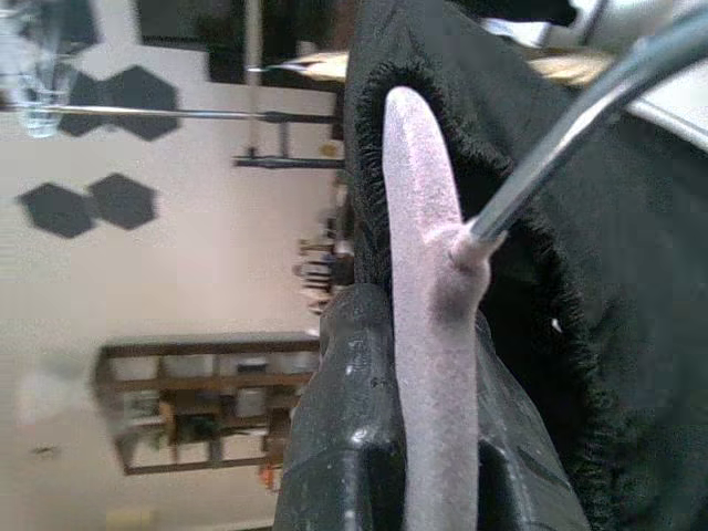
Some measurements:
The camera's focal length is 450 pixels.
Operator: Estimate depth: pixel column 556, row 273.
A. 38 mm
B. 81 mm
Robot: B
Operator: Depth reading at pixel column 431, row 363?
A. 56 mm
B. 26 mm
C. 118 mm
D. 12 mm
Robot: A
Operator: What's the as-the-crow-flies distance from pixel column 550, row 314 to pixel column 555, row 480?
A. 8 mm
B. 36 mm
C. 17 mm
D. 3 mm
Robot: B
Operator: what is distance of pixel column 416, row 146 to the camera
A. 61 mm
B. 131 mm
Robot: A
